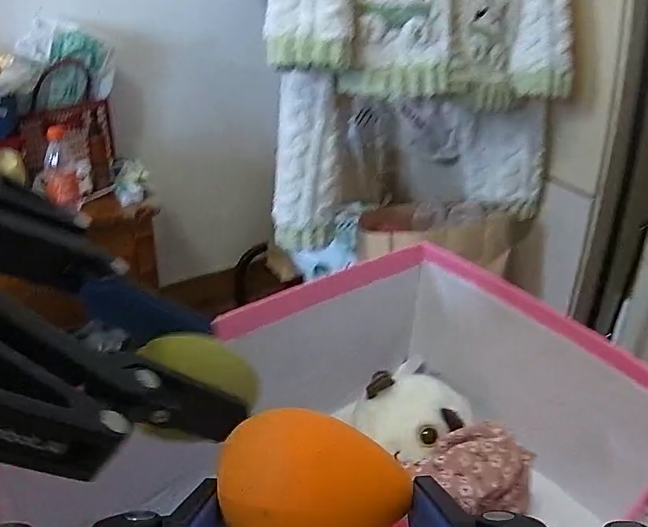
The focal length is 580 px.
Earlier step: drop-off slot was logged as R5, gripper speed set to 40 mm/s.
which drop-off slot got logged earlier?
The drop-off slot was logged as R5.
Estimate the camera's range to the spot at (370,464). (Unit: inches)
5 in.
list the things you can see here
An orange egg-shaped object, a black gripper, a yellow-green rounded object, a white box with pink edges, a plush toy, hanging knitted items, a bottle and some bags.
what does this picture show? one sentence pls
A close-up from a gripper camera of an orange egg-shaped object in front of a pink-edged white box with a plush toy inside.
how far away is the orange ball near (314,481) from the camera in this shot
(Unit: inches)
5 in.
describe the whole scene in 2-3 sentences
Black gripper parts and a smooth orange object fill the foreground, with a pink-trimmed white box holding a white plush toy just behind. Further back, white knitted items with green trim hang above a brown paper bag. On the left, a bottle with an orange cap and some bags sit on a wooden piece of furniture against a pale wall.
